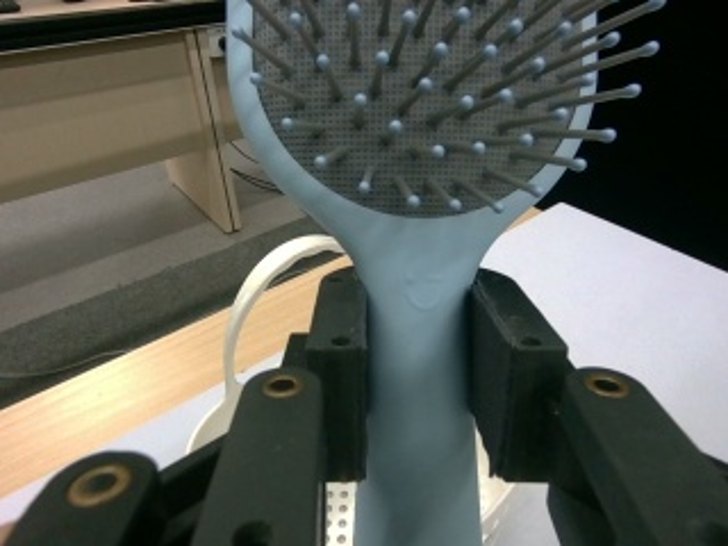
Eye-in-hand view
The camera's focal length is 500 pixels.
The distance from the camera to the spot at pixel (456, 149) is 3 in.
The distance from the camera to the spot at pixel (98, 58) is 51 in.
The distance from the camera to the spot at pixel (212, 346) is 16 in.
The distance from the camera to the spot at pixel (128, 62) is 52 in.
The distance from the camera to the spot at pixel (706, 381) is 14 in.
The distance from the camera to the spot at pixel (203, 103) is 59 in.
